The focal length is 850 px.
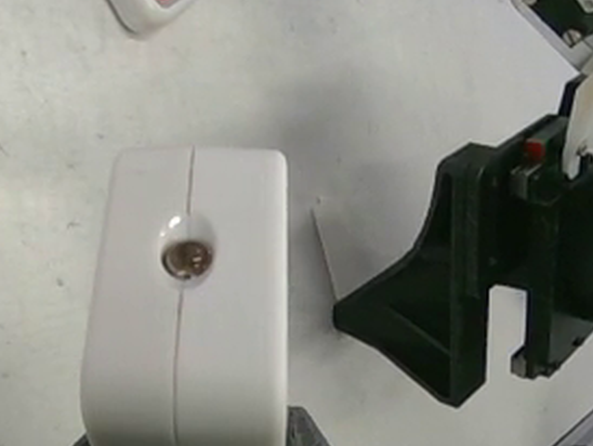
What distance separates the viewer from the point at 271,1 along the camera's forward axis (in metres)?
0.389

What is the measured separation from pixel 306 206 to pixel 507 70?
0.954ft

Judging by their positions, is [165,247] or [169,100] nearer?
[165,247]

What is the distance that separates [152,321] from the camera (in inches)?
3.14

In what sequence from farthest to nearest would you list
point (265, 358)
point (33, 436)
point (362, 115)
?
point (362, 115) → point (33, 436) → point (265, 358)

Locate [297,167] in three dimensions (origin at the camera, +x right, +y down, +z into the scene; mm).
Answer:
(0, -24, 385)

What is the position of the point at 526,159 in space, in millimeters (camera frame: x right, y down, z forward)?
(79, -21, 303)

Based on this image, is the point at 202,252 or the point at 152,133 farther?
the point at 152,133

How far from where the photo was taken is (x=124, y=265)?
0.083 meters

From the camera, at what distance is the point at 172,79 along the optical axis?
326 millimetres

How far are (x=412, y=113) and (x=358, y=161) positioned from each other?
7.3 cm

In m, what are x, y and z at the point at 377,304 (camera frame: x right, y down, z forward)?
(0.034, 0.034, 0.358)

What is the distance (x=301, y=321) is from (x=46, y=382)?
0.459 ft

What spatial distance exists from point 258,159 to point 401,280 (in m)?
0.253

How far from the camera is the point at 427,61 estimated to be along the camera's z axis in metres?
0.514

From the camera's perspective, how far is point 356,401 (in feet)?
1.299

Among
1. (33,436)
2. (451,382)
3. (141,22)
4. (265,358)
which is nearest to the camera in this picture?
(265,358)

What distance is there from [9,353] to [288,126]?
18.1 centimetres

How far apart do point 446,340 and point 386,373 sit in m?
0.096

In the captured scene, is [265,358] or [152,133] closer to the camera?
[265,358]

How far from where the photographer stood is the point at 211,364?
0.255 feet

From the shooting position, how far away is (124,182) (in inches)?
3.53

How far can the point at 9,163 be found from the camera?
25.7 cm
